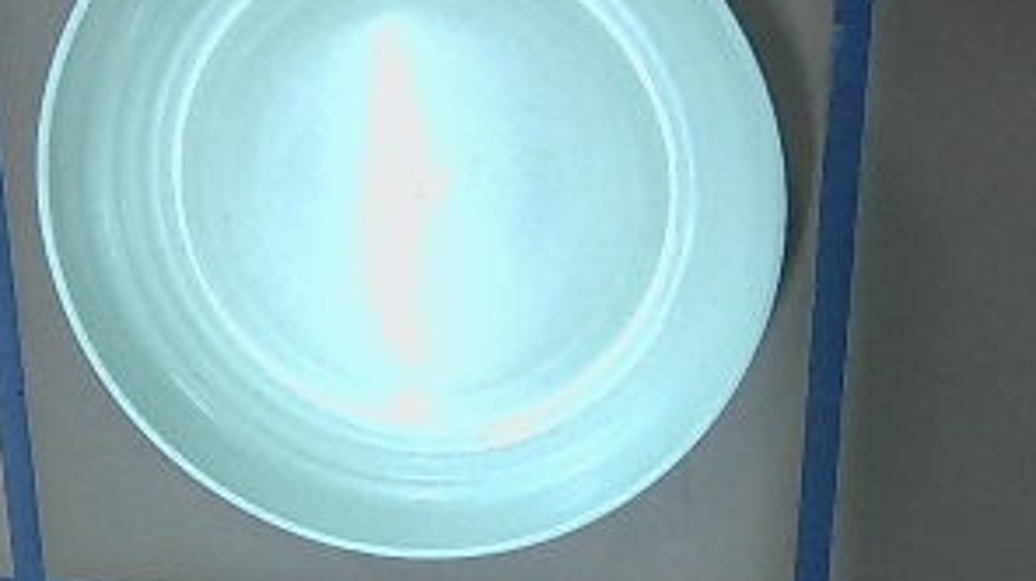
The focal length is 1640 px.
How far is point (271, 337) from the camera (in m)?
0.46
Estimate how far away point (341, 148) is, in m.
0.44
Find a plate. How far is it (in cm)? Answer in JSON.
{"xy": [411, 155], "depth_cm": 43.8}
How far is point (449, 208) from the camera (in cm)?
44.1
